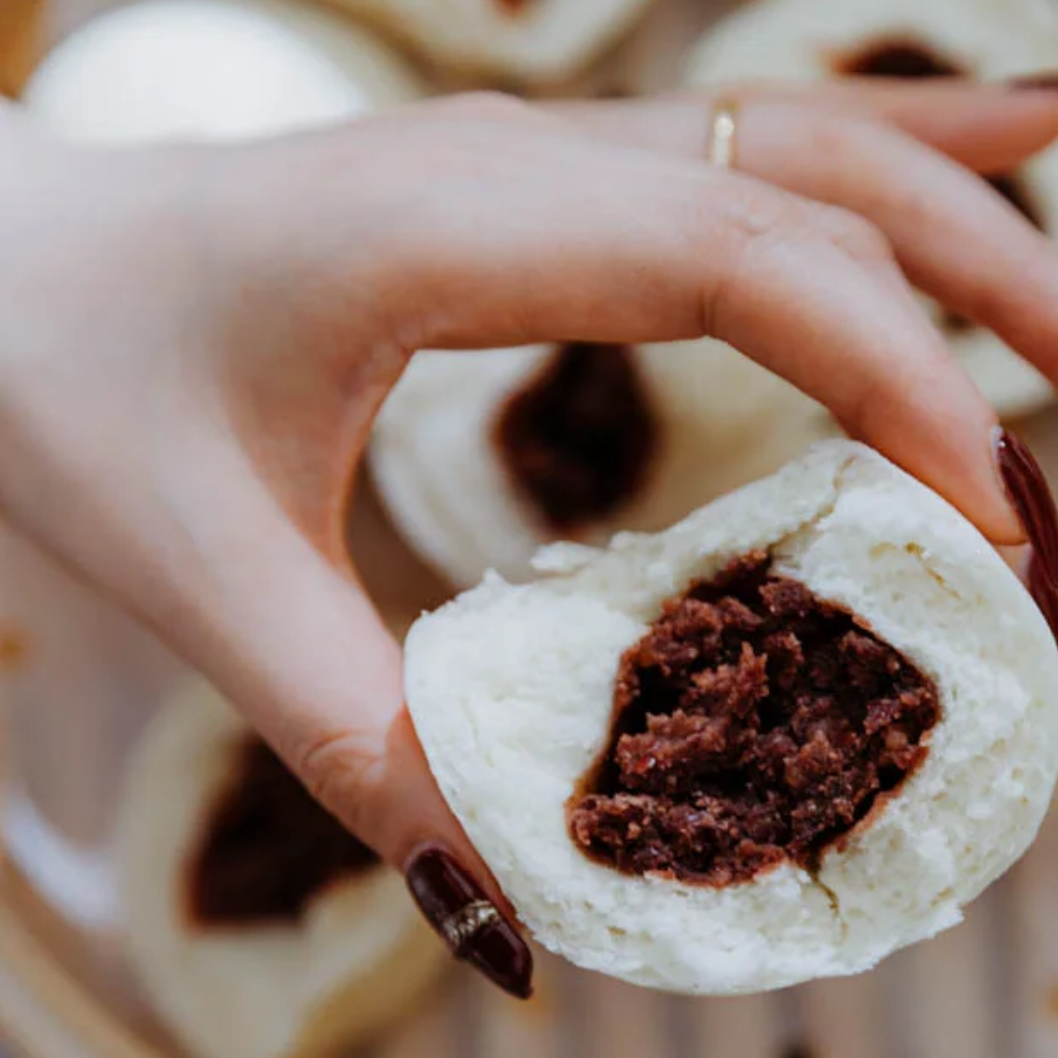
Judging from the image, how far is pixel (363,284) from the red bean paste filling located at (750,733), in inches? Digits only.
3.1
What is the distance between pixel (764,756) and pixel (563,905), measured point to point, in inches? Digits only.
1.1
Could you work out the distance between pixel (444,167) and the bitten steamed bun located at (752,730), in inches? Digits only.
3.5
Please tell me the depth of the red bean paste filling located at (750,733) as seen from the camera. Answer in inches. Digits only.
11.1
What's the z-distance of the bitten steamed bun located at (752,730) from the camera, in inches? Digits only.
11.1
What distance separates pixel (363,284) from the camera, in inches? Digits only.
12.1
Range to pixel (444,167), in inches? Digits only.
12.4
